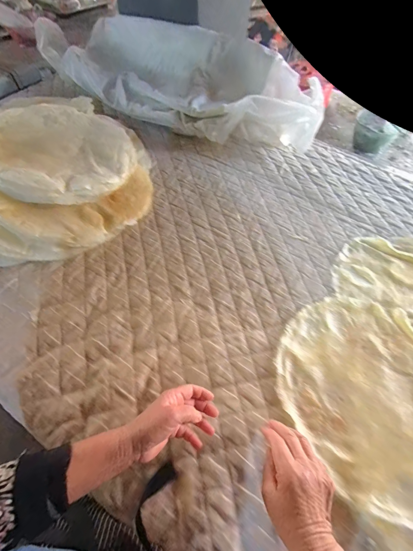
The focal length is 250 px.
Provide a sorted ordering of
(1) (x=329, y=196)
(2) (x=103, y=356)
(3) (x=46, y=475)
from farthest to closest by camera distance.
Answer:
(1) (x=329, y=196)
(2) (x=103, y=356)
(3) (x=46, y=475)

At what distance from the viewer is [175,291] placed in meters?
0.560

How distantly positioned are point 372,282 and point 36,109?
3.280ft

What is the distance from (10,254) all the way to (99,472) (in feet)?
1.575

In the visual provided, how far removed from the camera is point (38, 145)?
698 mm

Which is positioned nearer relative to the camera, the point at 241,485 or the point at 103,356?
the point at 241,485

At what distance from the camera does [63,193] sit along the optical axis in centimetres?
59.2

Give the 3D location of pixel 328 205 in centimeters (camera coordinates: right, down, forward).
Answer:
(33.8, -19.4, 70.1)

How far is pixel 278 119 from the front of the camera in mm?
737

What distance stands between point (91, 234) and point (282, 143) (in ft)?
2.100

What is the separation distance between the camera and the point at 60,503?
0.996 ft

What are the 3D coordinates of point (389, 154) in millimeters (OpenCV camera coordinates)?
(650, -431, 900)

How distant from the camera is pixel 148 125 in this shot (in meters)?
0.837

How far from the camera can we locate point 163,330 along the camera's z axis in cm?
50.9

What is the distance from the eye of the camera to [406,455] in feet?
1.286

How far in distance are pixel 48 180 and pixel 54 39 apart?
830 millimetres

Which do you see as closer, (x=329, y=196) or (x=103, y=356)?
(x=103, y=356)

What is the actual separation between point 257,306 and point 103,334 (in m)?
0.321

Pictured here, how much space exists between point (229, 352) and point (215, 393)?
0.078 metres

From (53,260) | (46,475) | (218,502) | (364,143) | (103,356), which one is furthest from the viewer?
(364,143)

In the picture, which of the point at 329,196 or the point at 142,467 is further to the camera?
the point at 329,196

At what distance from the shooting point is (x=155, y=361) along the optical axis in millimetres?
475

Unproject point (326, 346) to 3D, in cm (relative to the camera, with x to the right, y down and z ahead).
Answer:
(23.7, 14.0, 50.1)
